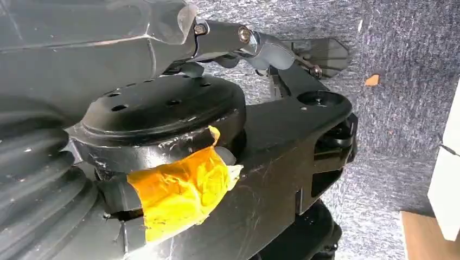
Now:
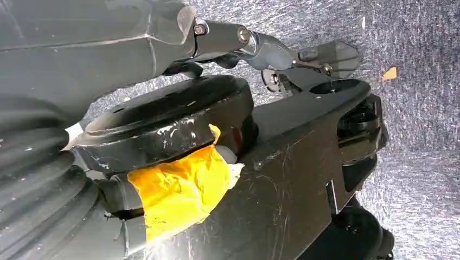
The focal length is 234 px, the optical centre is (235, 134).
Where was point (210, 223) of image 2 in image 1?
hidden
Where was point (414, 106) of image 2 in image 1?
[386, 114]
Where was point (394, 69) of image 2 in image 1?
[376, 76]
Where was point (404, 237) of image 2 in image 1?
[349, 223]
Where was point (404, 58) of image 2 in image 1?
[388, 68]
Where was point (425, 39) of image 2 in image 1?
[410, 54]
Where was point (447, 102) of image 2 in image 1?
[414, 115]
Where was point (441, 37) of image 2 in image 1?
[424, 55]
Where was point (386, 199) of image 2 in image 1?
[342, 190]
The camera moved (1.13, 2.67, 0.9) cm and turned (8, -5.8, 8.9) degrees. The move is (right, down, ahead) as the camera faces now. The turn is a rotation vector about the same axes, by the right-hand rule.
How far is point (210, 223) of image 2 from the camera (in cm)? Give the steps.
In image 1: hidden, so can't triangulate
Estimated depth ≈ 11.7 cm
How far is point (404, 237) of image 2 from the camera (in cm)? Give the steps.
In image 1: (349, 223)
Lens distortion: small
Corrected for the turn = (349, 223) rotated by (-8, 5.8, -8.9) degrees = (406, 246)
Parallax in y = 246 − 237 = 9 px, too small to triangulate
Estimated depth ≈ 60.2 cm
